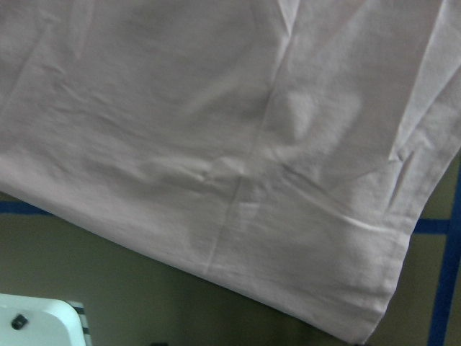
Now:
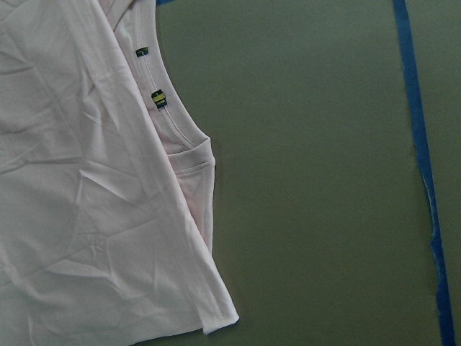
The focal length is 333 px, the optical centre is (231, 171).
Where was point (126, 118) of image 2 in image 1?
out of view
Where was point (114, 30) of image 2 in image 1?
out of view
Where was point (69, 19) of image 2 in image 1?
out of view
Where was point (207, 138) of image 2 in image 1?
out of view
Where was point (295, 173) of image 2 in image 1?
out of view
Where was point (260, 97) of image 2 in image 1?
out of view
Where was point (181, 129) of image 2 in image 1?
out of view
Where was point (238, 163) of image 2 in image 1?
out of view
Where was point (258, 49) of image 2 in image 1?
out of view
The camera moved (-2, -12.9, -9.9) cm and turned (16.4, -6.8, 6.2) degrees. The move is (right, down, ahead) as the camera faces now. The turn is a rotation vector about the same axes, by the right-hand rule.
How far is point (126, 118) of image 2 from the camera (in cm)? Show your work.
Match in image 1: out of view, so can't triangulate
Depth ~ 33.0 cm
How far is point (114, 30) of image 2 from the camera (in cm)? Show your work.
Match in image 1: out of view, so can't triangulate
Depth ~ 32.8 cm
